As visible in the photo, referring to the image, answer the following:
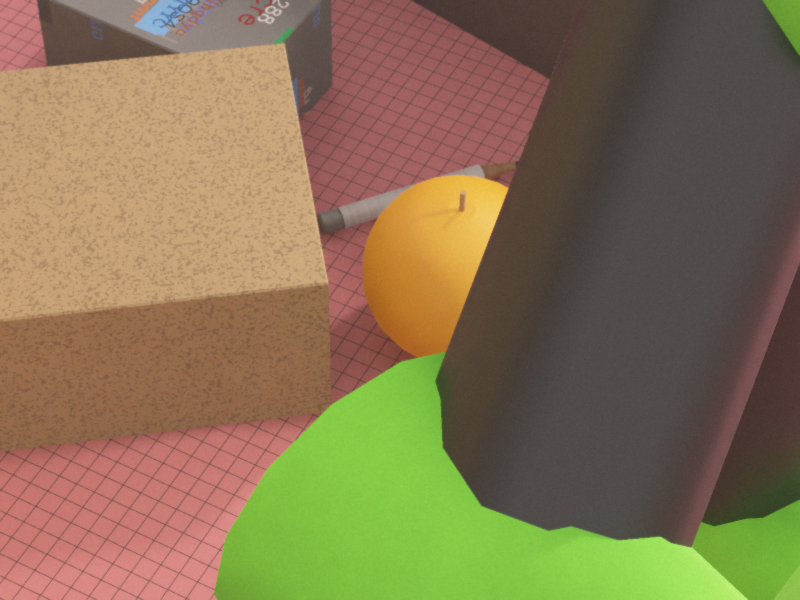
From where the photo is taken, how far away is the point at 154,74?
839 millimetres

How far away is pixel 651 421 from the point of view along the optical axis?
40.0cm

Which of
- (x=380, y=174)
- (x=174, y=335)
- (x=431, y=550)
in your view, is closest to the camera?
(x=431, y=550)

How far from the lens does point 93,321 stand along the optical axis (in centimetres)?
75.8

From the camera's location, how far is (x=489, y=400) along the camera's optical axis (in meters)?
0.406

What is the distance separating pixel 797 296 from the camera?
51.7 centimetres

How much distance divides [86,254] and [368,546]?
39.4 cm

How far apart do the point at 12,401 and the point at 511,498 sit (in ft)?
1.399

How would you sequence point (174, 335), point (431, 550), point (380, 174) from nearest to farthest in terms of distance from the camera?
point (431, 550), point (174, 335), point (380, 174)

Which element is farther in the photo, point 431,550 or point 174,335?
point 174,335

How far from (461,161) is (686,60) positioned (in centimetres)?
52.5

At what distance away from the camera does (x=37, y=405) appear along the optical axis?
2.596ft

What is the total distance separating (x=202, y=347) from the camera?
780 millimetres

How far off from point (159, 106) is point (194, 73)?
25 millimetres

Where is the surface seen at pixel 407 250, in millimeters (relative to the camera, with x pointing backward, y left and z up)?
(-797, -3, 20)

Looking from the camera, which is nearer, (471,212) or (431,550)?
(431,550)

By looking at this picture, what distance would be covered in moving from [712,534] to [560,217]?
24.1cm

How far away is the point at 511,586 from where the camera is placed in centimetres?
38.9

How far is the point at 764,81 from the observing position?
40.1cm

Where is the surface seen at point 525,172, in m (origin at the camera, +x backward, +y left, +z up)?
(-0.421, -0.027, 0.027)

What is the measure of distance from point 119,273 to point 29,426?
0.083m

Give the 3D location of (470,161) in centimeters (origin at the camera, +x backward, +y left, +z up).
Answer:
(-92.5, -3.3, 6.6)
